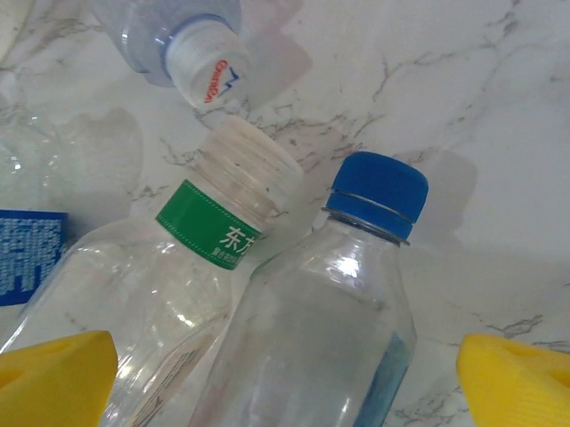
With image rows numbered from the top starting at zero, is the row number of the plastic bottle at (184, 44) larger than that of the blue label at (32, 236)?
no

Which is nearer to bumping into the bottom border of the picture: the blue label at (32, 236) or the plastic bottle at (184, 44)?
the blue label

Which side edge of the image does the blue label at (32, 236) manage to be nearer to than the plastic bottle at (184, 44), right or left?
left

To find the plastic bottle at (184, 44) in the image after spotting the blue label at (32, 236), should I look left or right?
right

